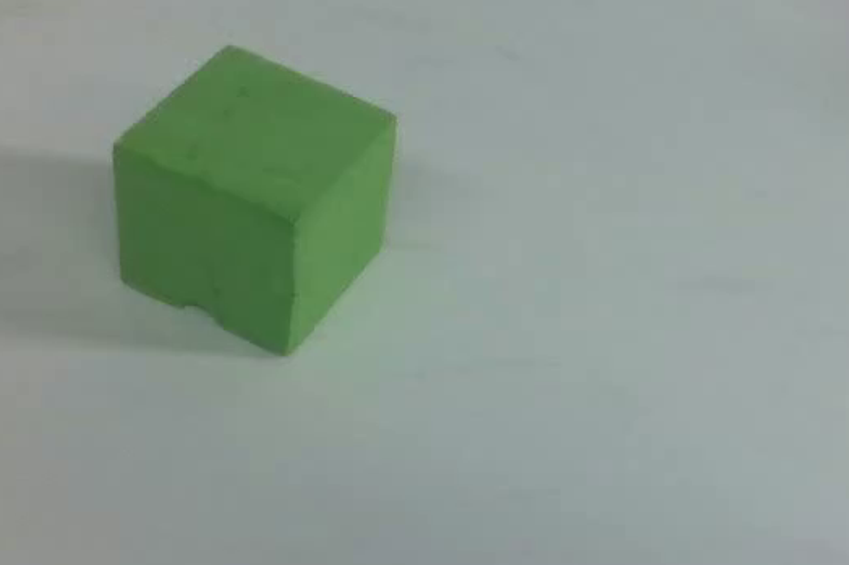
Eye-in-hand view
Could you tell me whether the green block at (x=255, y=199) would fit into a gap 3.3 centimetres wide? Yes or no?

no

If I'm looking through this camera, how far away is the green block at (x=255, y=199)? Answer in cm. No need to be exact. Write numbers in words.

twenty-four centimetres

